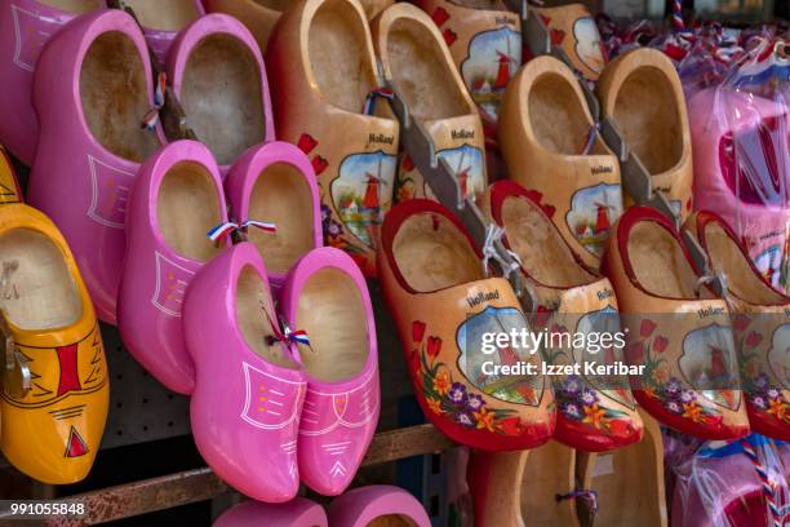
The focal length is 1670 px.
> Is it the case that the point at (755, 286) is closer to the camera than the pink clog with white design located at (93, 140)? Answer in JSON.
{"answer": false}
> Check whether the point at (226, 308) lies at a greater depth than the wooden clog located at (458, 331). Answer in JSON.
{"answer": false}
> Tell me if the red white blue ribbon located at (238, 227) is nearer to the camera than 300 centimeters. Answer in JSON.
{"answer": true}
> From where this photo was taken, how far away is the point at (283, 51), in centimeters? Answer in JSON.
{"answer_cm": 145.2}
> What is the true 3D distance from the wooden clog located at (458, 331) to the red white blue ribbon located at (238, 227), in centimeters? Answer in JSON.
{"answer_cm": 21.2}
